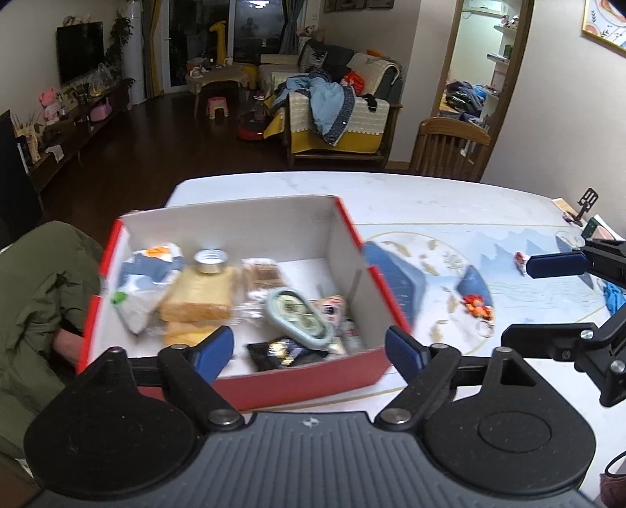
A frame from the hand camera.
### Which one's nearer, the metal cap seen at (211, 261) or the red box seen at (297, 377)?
That would be the red box.

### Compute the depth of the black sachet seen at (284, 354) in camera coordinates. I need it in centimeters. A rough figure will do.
Maybe 29 centimeters.

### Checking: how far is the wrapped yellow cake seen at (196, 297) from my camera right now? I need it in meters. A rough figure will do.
Around 0.29 meters.

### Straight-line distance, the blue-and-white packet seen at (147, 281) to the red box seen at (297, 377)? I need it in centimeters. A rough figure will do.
Around 18 centimeters.

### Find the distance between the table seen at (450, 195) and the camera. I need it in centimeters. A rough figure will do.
About 64 centimeters from the camera.

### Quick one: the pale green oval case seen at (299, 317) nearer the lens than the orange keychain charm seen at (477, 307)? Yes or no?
yes

